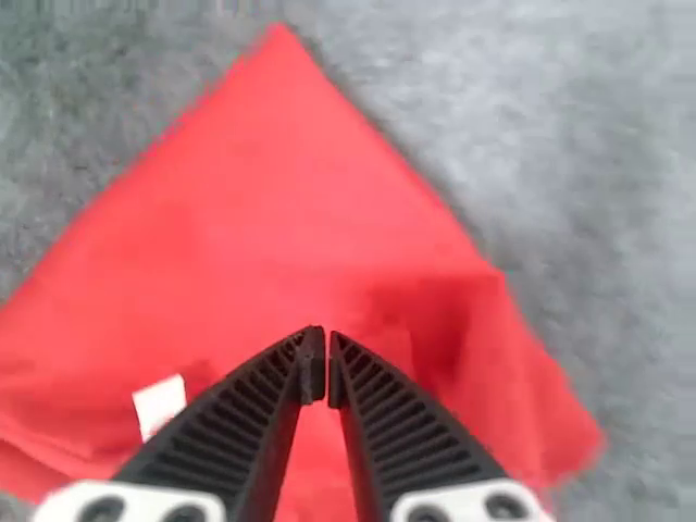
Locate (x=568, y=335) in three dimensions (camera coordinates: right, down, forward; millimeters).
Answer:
(80, 28, 188)

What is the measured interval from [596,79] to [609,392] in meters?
0.118

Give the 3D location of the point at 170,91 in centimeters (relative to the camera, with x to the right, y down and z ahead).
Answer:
(-6.1, -5.5, 15.9)

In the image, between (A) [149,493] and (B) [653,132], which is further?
(B) [653,132]

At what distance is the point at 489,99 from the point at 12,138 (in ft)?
0.516

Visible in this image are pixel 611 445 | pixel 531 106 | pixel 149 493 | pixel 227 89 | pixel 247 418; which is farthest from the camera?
pixel 611 445

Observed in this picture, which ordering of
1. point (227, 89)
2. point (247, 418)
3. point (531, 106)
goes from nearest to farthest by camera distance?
point (247, 418), point (227, 89), point (531, 106)

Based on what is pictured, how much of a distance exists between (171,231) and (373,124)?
7.5 centimetres

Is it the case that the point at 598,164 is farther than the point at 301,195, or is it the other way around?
the point at 598,164

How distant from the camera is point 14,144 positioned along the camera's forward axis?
6.15 inches

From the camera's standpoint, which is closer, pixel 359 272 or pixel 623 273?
pixel 359 272

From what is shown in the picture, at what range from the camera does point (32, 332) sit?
139 mm

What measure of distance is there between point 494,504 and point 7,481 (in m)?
0.131

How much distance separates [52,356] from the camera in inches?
5.50

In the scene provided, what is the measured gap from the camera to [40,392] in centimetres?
13.8

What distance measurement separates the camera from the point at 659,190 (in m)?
0.182

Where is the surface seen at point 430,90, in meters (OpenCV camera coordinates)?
(0.024, -0.058, 0.168)

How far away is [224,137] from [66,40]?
62 mm

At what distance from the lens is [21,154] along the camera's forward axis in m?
0.157

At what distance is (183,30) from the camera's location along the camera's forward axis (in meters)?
0.157

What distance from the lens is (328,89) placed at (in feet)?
0.485

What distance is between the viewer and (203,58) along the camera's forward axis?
0.159m

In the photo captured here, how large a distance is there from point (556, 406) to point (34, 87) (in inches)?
7.58
